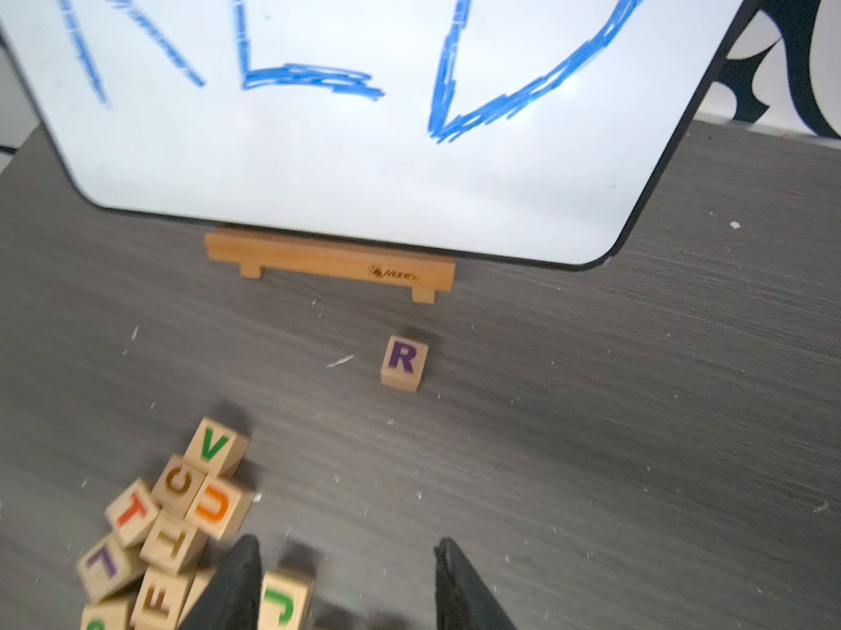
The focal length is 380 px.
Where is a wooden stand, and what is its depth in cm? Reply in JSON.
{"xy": [421, 272], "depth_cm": 27.3}
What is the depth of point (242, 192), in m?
0.289
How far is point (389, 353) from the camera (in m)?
0.285
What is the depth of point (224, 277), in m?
0.349
